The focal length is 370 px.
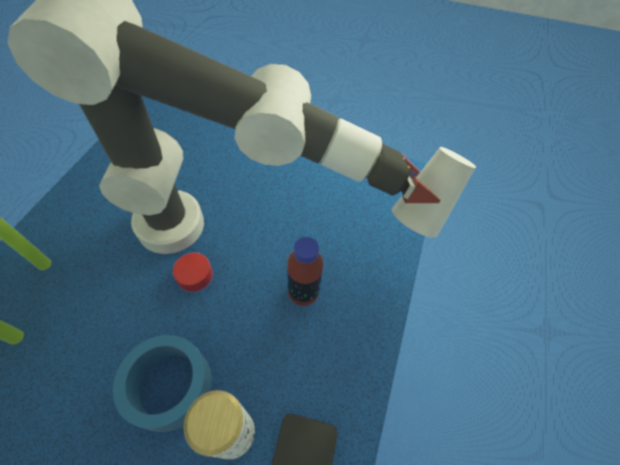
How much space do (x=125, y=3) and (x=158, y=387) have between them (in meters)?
0.43

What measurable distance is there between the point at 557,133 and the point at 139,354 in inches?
85.50

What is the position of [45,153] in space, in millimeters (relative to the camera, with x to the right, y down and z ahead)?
(-1200, -358, 1670)

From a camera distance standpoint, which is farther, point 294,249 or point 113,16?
point 294,249

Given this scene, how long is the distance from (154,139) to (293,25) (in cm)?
224.7

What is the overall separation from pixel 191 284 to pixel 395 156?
12.82 inches

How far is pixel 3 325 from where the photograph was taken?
46.1 centimetres

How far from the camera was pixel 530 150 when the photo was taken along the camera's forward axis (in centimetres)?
181.6

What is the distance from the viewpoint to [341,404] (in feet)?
1.53

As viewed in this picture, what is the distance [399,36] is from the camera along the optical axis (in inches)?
91.47

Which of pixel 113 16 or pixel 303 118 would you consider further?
pixel 303 118

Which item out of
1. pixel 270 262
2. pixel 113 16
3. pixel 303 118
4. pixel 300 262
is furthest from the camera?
pixel 270 262

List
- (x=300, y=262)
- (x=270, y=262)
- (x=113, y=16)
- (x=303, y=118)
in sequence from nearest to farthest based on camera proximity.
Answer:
(x=113, y=16) → (x=303, y=118) → (x=300, y=262) → (x=270, y=262)

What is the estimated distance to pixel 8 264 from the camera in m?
0.55

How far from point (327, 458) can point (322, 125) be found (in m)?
0.38

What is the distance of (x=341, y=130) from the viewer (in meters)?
0.42

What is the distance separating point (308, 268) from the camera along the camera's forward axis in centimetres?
45.1

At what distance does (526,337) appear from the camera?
130.3 cm

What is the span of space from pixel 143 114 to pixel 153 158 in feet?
0.19

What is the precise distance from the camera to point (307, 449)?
1.418 ft

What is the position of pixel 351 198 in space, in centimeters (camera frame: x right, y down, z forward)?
(7.2, -6.0, 64.7)

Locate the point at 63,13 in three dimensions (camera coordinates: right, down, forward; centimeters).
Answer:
(-19.5, -17.3, 29.1)

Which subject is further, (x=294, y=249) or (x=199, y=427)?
(x=294, y=249)
